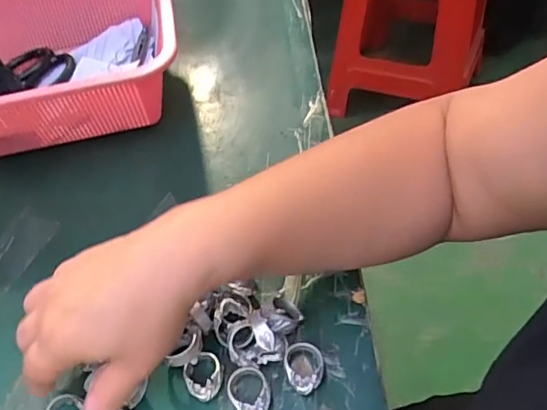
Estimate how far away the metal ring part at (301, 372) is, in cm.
31.6
